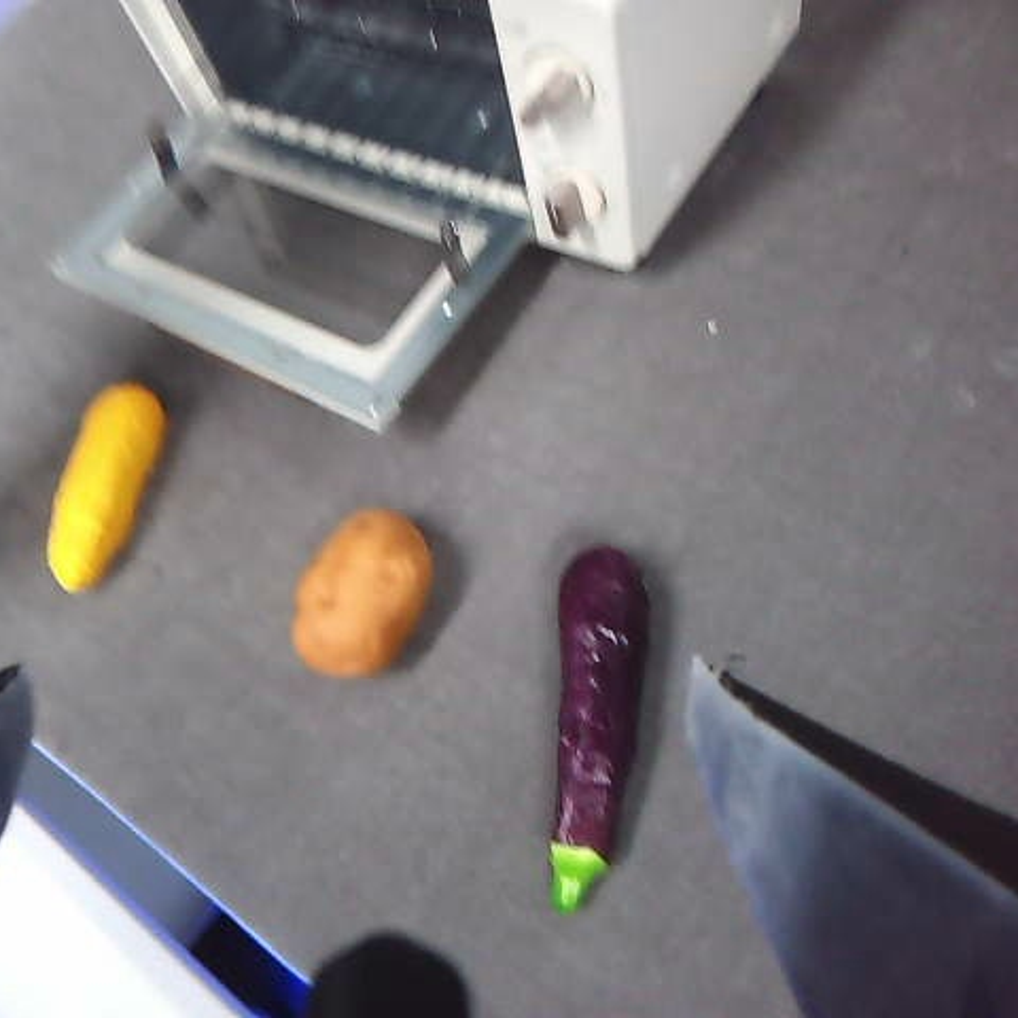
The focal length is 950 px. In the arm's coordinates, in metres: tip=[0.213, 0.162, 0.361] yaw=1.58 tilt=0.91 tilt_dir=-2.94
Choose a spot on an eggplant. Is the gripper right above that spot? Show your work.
Eggplant: pixel (601, 692)
Spot straight below the gripper: (544, 942)
Offset right in the image ≈ 0.037 m
Offset up in the image ≈ 0.100 m
Image right, in the arm's axes = (cos(yaw), sin(yaw)) = (cos(1.58), sin(1.58)) = (-0.009, 1.000)
Image up, in the arm's axes = (-sin(yaw), cos(yaw)) = (-1.000, -0.009)
Move = offset right · image right + offset up · image up = 0.037 · (-0.009, 1.000) + 0.100 · (-1.000, -0.009) = (-0.100, 0.036) m
Target = tip + move = (0.213, 0.162) + (-0.100, 0.036) = (0.113, 0.198) m
Length of the move = √((-0.100)² + 0.036²) = 0.106 m
Lined up (within 0.02 m)? 0.106 ≥ 0.02, so no
